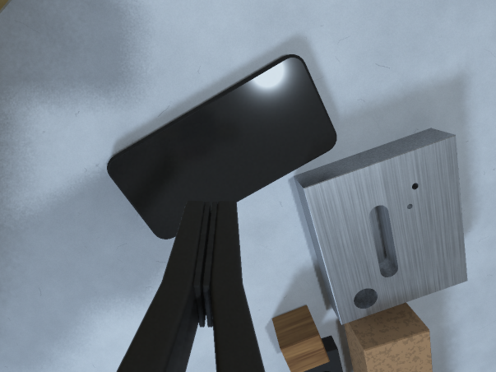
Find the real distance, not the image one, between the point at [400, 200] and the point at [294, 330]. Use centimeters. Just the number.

13.2

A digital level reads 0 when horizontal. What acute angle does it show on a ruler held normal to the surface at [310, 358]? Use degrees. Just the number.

90

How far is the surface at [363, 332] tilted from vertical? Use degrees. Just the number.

0

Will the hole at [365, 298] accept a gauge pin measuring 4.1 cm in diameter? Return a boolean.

false

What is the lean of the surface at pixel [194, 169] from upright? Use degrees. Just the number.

90

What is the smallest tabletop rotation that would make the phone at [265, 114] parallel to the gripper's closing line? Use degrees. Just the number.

29

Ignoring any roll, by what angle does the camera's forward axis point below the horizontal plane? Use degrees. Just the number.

68

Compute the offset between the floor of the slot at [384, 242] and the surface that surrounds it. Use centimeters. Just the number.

1.7

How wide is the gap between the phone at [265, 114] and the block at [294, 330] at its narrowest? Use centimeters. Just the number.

11.5

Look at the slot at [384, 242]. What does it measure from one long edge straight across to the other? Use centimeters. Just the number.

1.4

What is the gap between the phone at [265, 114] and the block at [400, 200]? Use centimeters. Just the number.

0.7

